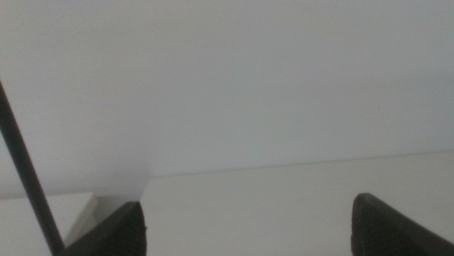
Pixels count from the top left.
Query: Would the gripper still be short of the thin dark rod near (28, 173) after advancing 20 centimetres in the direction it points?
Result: Yep.
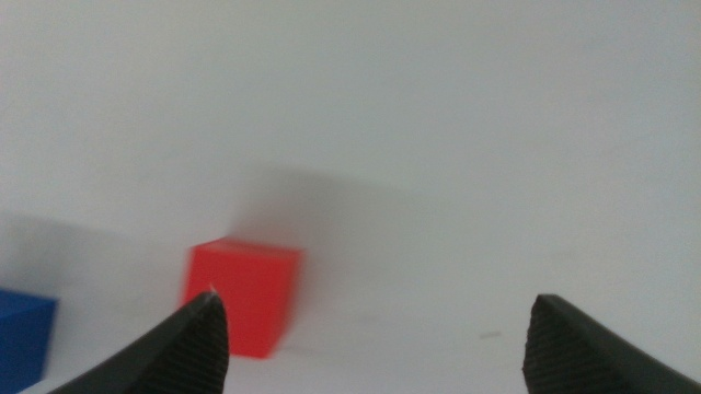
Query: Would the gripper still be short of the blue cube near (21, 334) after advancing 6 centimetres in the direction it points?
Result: Yep.
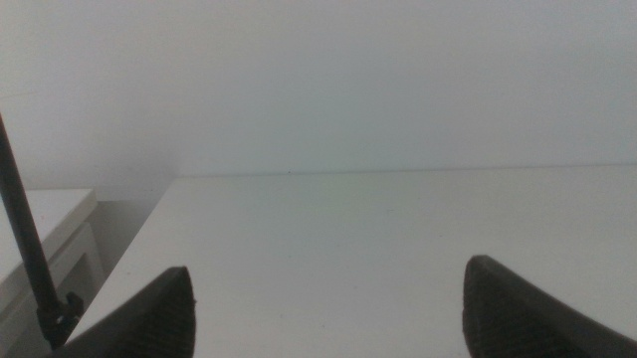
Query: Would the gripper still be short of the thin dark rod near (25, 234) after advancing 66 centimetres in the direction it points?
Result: Nope.
